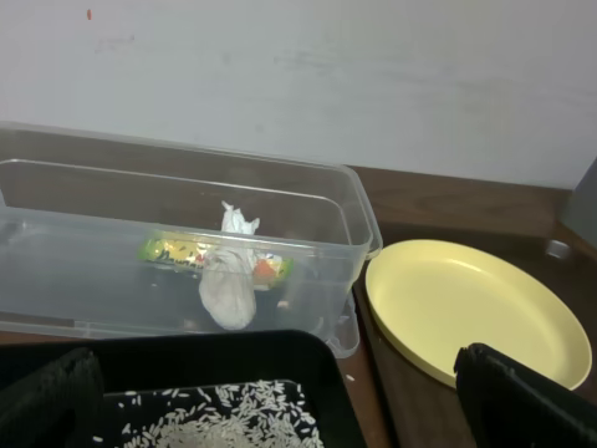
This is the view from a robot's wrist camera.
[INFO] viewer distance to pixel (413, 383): 295 mm
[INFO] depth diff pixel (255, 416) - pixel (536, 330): -110 mm
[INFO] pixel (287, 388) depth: 275 mm
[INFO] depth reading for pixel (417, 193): 585 mm
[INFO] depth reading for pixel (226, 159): 357 mm
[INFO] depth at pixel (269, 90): 564 mm
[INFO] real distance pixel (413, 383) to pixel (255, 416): 118 mm
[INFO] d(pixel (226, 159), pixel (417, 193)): 325 mm
